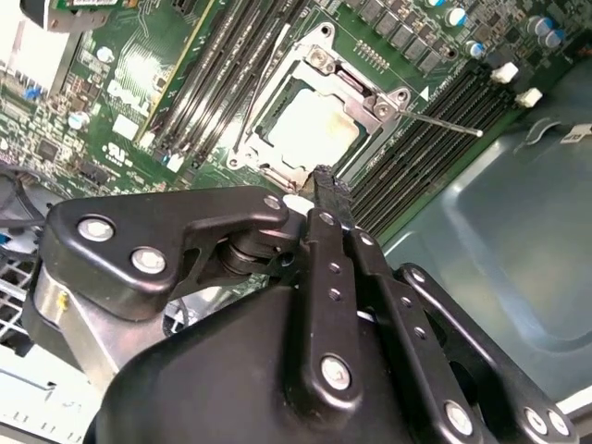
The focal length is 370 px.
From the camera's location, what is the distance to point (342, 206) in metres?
0.143

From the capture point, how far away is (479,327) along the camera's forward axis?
0.104 meters

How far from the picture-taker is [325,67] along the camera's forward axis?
20.0 centimetres

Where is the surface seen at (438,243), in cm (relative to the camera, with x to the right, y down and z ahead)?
(8.6, 1.4, 21.7)

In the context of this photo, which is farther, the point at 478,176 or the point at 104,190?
the point at 104,190

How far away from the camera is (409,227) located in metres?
0.250

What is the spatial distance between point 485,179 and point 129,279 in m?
0.211

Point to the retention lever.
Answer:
(443,123)

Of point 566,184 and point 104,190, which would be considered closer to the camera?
point 566,184

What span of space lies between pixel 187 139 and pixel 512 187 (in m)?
0.187

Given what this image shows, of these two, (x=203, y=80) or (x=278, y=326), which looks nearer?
(x=278, y=326)

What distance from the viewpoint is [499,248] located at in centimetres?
17.9

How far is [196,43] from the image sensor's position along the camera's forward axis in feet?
0.589

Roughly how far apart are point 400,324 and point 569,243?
11.2cm

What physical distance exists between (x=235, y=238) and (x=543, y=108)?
0.641ft

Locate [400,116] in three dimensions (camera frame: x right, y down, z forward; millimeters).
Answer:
(62, -61, 214)

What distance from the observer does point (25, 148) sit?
0.236 m

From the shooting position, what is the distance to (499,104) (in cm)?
20.6
